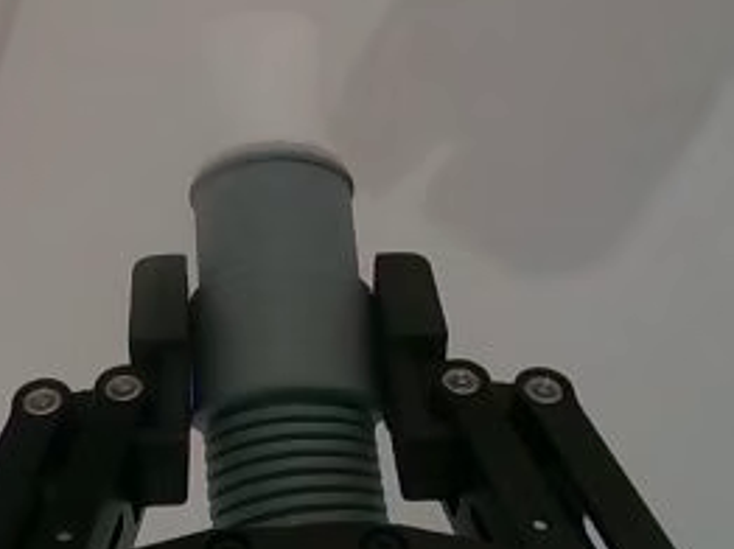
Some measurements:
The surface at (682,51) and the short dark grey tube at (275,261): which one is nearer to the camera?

the short dark grey tube at (275,261)

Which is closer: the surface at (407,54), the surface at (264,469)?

the surface at (264,469)

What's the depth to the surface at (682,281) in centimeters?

about 26.2cm

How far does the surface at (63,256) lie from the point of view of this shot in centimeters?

about 36.4cm

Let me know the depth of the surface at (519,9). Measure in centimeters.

about 34.0cm

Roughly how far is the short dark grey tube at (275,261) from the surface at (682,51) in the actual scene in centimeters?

about 18.2cm

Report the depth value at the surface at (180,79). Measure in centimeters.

about 39.3cm

